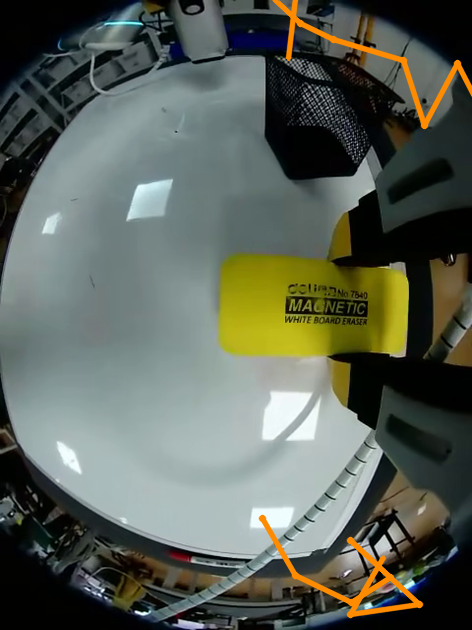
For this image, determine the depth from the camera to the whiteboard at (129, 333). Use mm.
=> 148 mm
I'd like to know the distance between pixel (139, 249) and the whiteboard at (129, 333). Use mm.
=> 69 mm
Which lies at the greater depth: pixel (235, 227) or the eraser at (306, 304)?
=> Pixel (235, 227)
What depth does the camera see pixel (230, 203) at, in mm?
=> 148 mm
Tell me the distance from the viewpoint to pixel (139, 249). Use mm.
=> 152 mm
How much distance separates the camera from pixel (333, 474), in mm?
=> 125 mm
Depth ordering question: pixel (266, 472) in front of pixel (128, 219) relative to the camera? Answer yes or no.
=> Yes
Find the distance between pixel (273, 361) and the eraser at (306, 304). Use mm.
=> 62 mm
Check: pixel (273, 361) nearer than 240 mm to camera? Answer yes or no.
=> Yes
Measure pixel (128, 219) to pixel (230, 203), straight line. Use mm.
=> 94 mm
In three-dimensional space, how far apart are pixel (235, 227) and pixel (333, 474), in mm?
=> 224 mm
